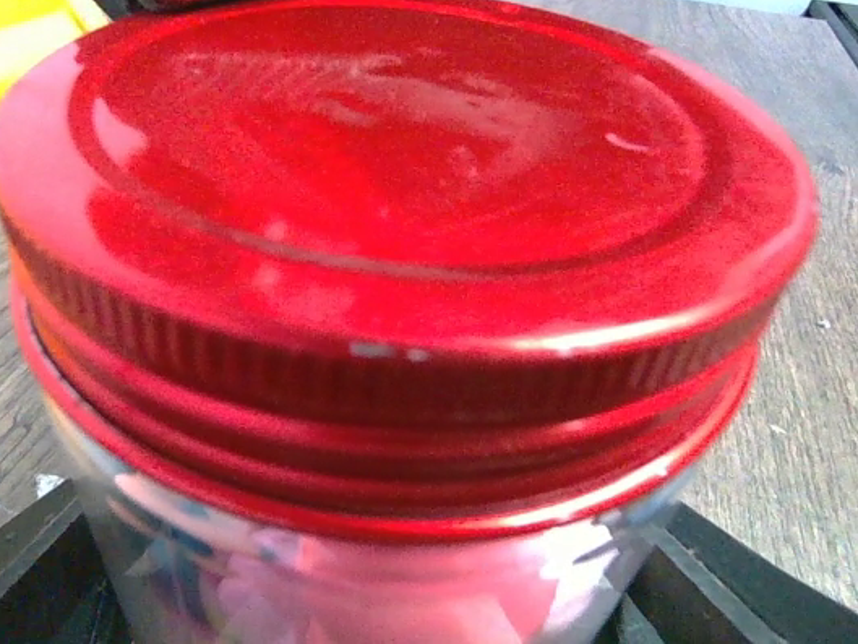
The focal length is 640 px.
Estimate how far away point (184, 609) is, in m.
0.057
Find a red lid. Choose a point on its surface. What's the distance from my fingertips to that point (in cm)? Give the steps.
Where the fingertips would meet: pixel (352, 491), depth ~ 9.5 cm
Red lid: pixel (368, 250), depth ~ 4.5 cm
Forward = object depth - fingertip depth = 4.5 - 9.5 = -5.0 cm
Right of the fingertips ~ 0.1 cm
Down from the fingertips ~ -3.5 cm
Distance = sqrt(forward**2 + right**2 + down**2) = sqrt((-5.0)**2 + 0.1**2 + (-3.5)**2) = 6.1 cm
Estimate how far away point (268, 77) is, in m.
0.063
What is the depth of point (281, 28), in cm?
7.0
